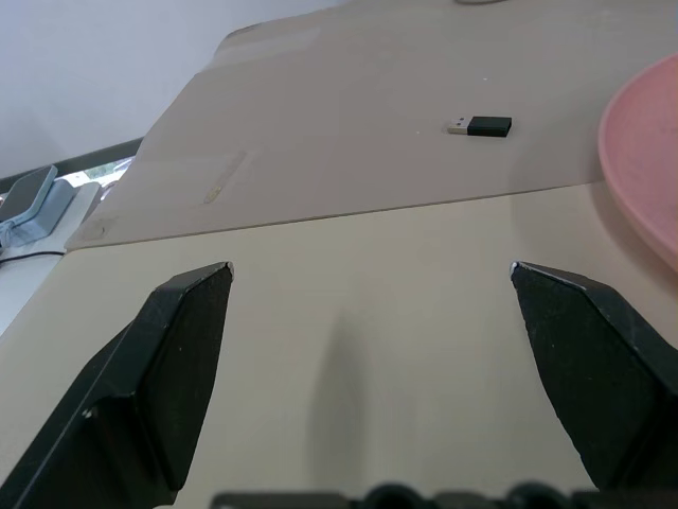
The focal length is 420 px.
How far does the point at (367, 431) lie from the point of view of this shot?
1. 5.4 in
2. 22.1 in
3. 8.7 in
4. 13.8 in
1
How far does the point at (400, 182) lie from the point of view of this shot?
1. 9.2 in
2. 4.6 in
1
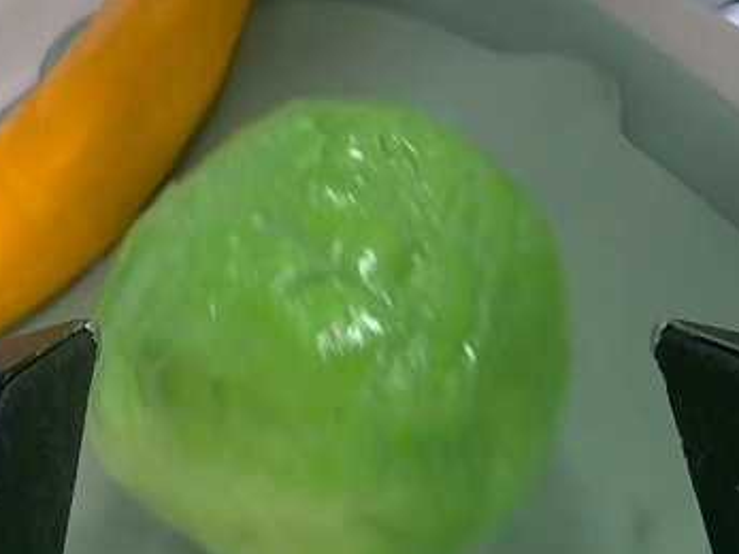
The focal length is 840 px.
How far does the point at (635, 150) lie from the point of view of this shot?
1. 11.4 in
2. 6.8 in
2
How far does the point at (43, 133) lie from the point of view of this shot?
1. 7.0 in
2. 14.2 in
3. 28.6 in
4. 3.5 in
1
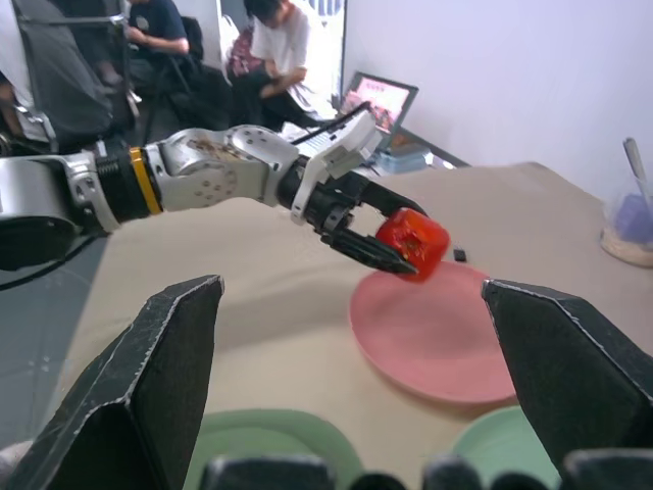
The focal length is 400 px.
How far does the point at (339, 172) lie from the point of view of this shot?
1. 22.8 in
2. 13.3 in
2
How far does the point at (120, 211) lie from the point of view of this shot?
1. 23.7 in
2. 3.9 in
3. 12.9 in
4. 7.1 in
3
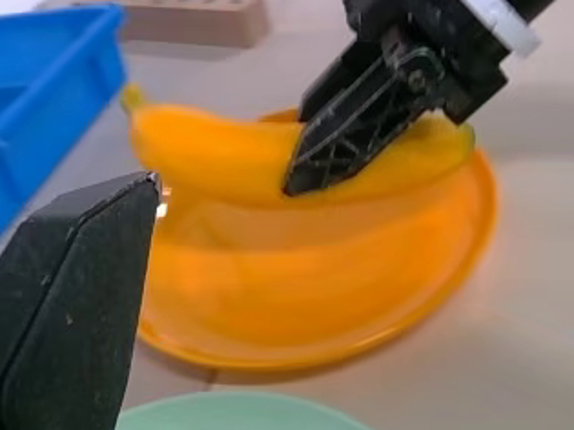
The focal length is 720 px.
How far does the point at (219, 418) lie from the point of view of this shot?
1. 5.3 in
2. 7.7 in
3. 11.0 in
4. 3.7 in
3
How far does the point at (212, 345) lie from the point of view of this shot?
1. 12.4 in
2. 6.9 in
3. 22.3 in
4. 39.9 in
1
